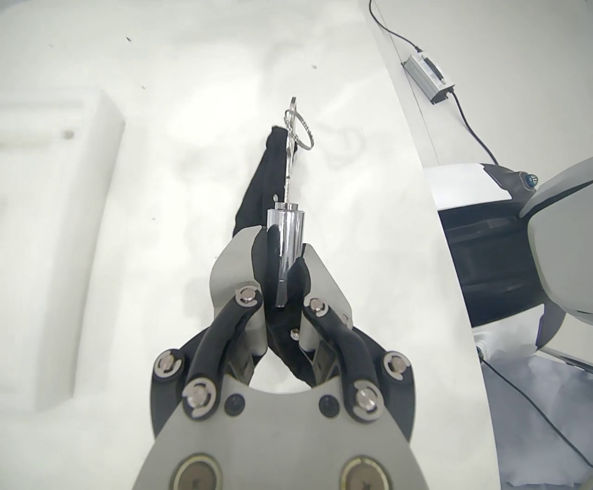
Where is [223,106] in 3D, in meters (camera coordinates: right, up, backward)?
(-0.075, 0.176, -0.269)

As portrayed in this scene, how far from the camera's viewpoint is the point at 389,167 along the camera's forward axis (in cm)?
28.1

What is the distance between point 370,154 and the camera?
0.282m

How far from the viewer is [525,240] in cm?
59.1

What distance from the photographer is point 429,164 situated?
1.031m

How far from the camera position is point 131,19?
0.281 meters

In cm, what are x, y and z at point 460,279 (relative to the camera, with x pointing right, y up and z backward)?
(50.0, -8.6, -60.8)

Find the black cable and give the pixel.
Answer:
(258, 185)

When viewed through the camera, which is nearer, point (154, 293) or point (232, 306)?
point (232, 306)

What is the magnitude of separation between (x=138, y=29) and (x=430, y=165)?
1.177 metres

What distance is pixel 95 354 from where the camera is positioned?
198 millimetres

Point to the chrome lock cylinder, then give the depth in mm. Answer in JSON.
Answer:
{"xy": [286, 228], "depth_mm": 113}

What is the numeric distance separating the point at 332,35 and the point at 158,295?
0.429 metres

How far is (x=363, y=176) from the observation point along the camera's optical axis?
27.4 centimetres

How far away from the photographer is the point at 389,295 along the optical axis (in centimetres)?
24.6

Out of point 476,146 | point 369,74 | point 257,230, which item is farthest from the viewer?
point 476,146

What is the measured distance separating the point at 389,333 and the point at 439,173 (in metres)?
0.601

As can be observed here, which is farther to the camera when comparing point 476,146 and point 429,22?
point 429,22

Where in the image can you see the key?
(290,157)

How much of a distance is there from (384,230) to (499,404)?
45.2 cm
